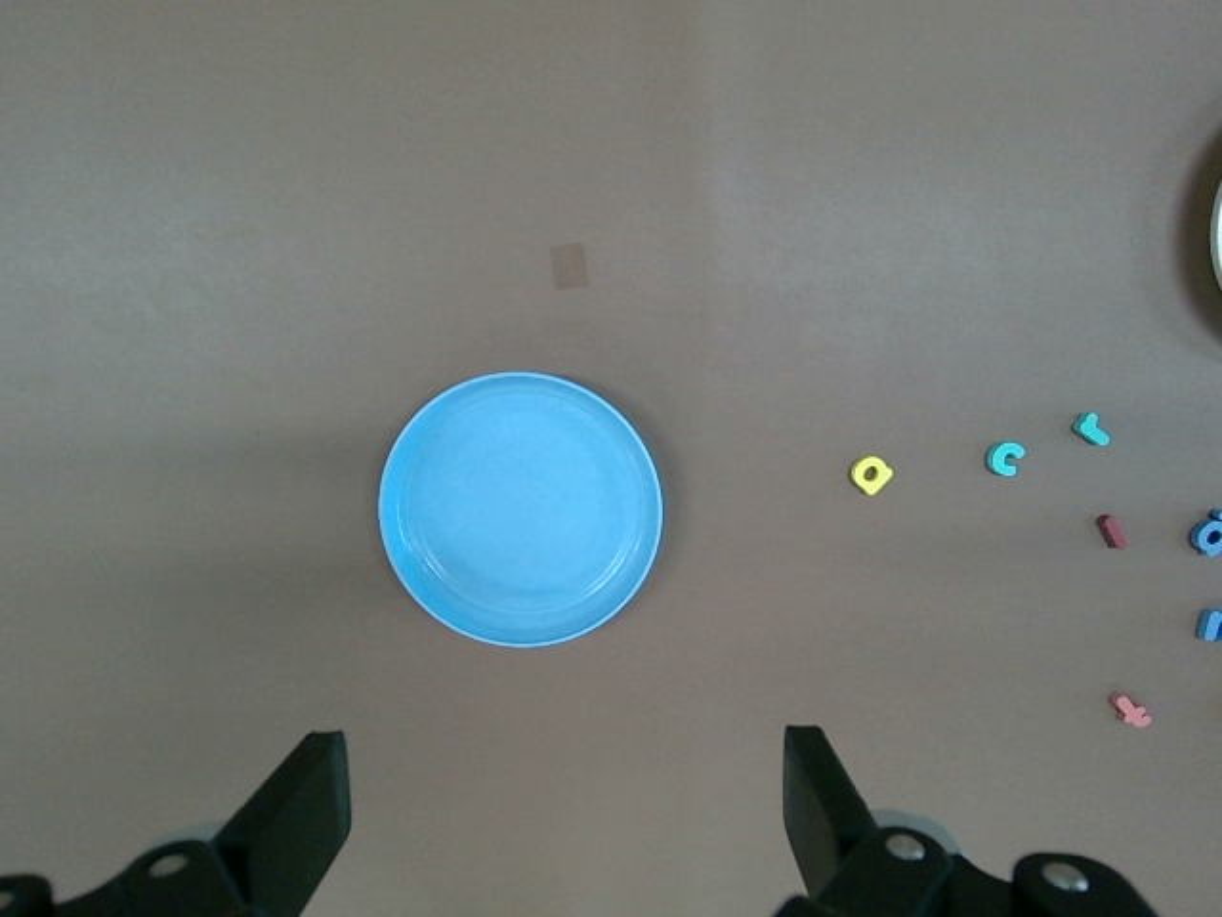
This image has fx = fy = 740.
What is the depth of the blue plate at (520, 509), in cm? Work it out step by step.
Actual span ~ 19.9 cm
Edges: (420, 410), (620, 610)
Apparent span = sqrt((620 - 420)**2 + (610 - 410)**2) = 283 px
Depth = focal length * actual span / apparent span = 740 * 19.9 / 283 = 52.0 cm
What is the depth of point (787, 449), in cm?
53.7
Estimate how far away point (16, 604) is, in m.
0.544
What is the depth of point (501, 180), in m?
0.501
